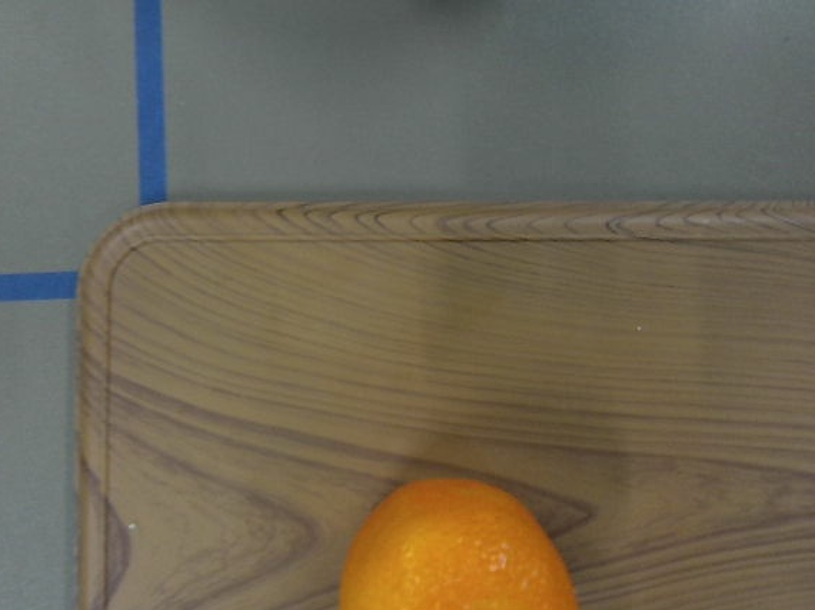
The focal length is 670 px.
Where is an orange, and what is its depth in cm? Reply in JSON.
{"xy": [451, 546], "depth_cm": 18.5}
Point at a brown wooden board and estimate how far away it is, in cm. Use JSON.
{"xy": [292, 360], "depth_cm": 23.2}
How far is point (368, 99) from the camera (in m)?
0.246
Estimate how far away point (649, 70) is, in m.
0.247
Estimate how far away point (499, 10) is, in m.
0.247
